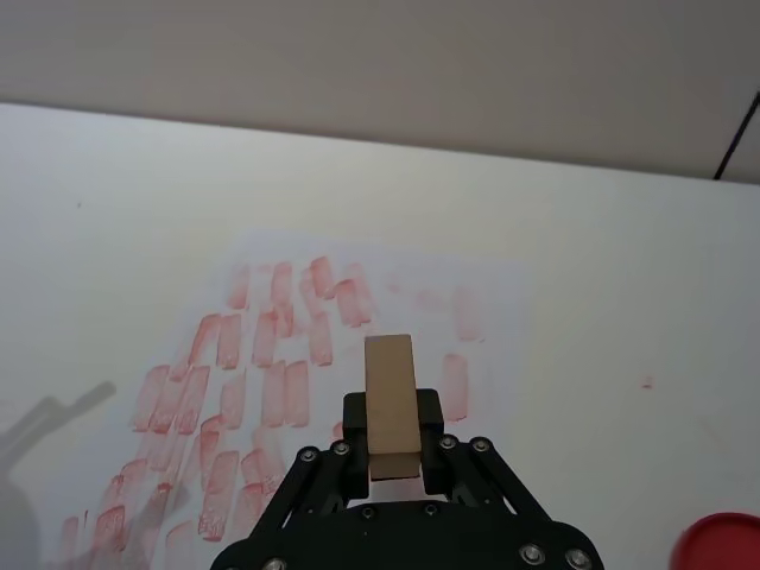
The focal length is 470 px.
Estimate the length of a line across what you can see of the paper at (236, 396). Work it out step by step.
True size ~ 28.2 cm
Endpoints: (57, 476), (520, 271)
Size in the image = sqrt((520 - 57)**2 + (476 - 271)**2) = 506 px
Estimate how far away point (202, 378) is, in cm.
26.6
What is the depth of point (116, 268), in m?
0.33
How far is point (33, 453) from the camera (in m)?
0.24
